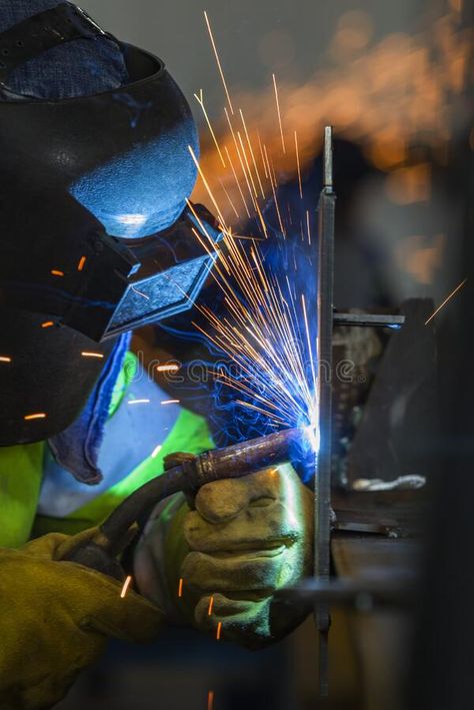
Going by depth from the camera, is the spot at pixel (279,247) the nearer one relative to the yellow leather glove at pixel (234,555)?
Nope
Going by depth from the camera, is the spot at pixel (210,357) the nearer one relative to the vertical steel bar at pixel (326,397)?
Nope
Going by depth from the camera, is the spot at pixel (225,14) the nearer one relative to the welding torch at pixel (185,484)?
Nope
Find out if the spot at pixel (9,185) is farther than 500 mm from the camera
Yep
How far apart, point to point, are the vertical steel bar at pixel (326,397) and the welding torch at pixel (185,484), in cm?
Around 15 cm
